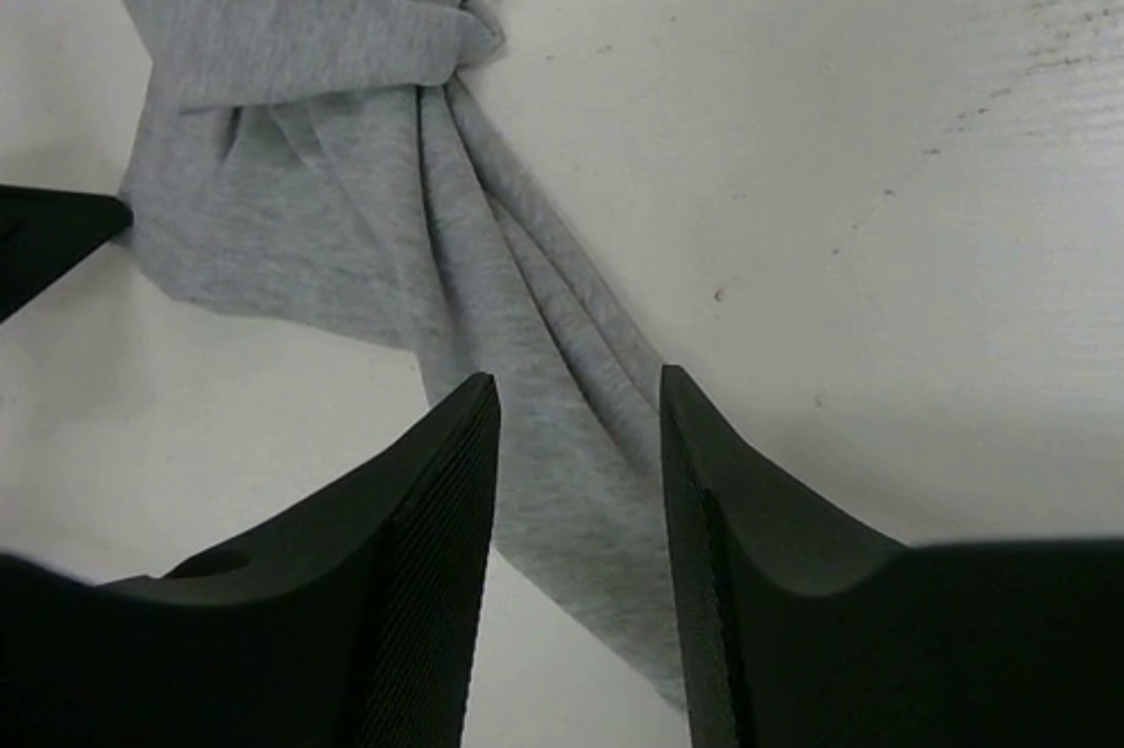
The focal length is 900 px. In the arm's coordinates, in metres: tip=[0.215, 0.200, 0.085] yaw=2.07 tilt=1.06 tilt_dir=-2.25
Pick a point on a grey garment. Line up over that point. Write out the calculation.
Grey garment: at (322, 191)
Where the gripper would land: (756, 371)
Offset right in the image ~ -0.145 m
Offset up in the image ~ 0.055 m
Image right, in the arm's axes = (cos(yaw), sin(yaw)) = (cos(2.07), sin(2.07)) = (-0.479, 0.878)
Image up, in the arm's axes = (-sin(yaw), cos(yaw)) = (-0.878, -0.479)
Move = offset right * image right + offset up * image up = -0.145 * (-0.479, 0.878) + 0.055 * (-0.878, -0.479) = (0.021, -0.154) m
Target = tip + move = (0.215, 0.200) + (0.021, -0.154) = (0.236, 0.046) m
Distance to move = sqrt(0.021**2 + (-0.154)**2) = 0.155 m
Lined up already (within 0.02 m)? 0.155 >= 0.02, so no
